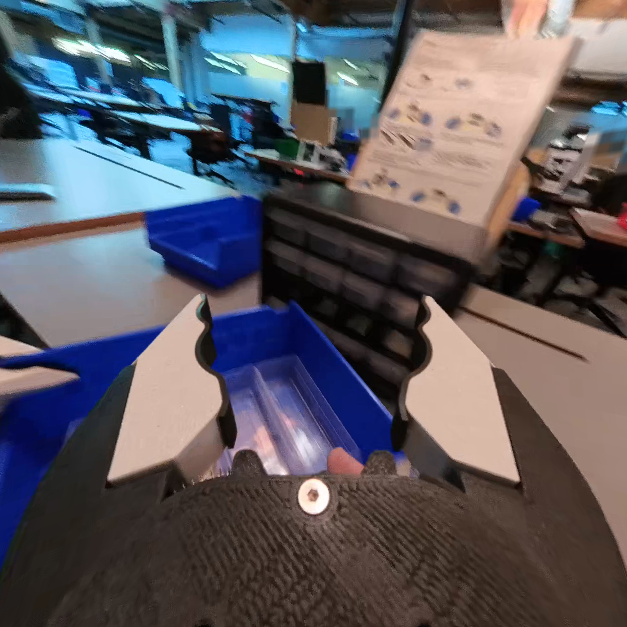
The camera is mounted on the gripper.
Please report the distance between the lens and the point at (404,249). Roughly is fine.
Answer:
About 10 in
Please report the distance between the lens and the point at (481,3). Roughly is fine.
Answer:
About 182 in
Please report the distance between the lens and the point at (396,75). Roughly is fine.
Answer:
About 32 in
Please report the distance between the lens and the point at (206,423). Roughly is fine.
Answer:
About 3 in
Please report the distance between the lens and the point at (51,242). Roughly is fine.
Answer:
About 23 in
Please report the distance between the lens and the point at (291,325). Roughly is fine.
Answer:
About 14 in
